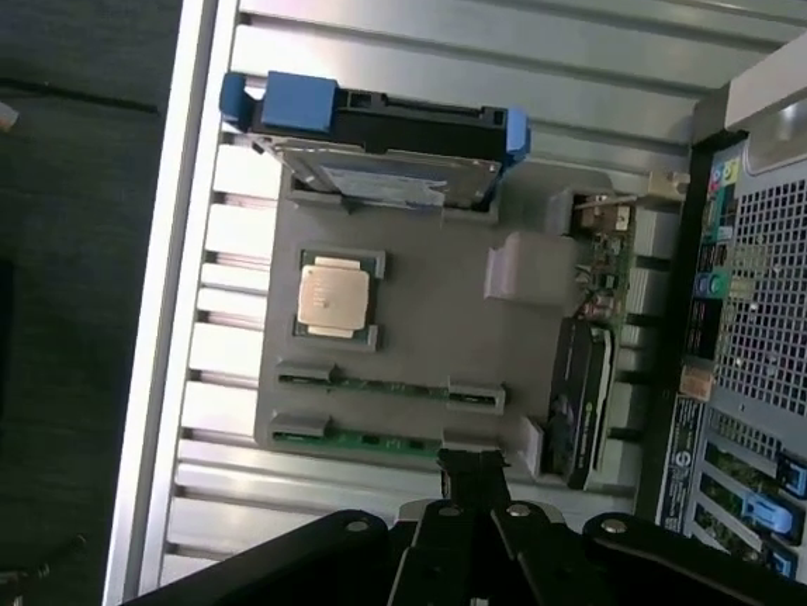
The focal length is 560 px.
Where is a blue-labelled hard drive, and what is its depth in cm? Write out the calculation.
Location: (357, 144)
Endpoints: (226, 121), (511, 167)
Size in pixels = sqrt((511 - 226)^2 + (167 - 121)^2) = 289 px
Real size: about 11.3 cm
Depth = focal length * real size / size in pixels = 560 * 11.3 / 289 = 21.9 cm
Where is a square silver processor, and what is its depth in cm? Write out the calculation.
Location: (332, 298)
Endpoints: (328, 335), (338, 259)
Size in pixels = sqrt((338 - 328)^2 + (335 - 259)^2) = 77 px
Real size: about 4.8 cm
Depth = focal length * real size / size in pixels = 560 * 4.8 / 77 = 34.9 cm
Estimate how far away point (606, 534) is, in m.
0.098
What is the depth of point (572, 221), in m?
0.337
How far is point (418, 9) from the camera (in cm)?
36.9
